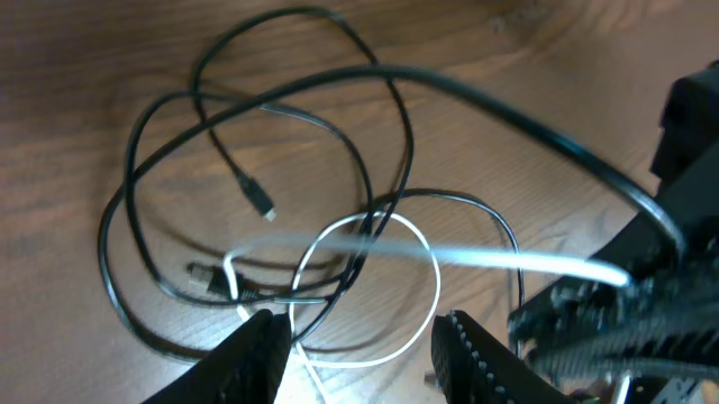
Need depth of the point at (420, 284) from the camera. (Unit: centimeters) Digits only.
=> 30
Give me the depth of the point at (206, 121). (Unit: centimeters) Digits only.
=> 23
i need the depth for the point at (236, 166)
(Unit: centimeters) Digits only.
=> 24
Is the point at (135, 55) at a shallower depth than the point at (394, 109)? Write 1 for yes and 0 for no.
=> 1
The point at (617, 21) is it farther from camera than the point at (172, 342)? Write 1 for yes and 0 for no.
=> 1
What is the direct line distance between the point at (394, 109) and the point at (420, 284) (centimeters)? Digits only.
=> 14
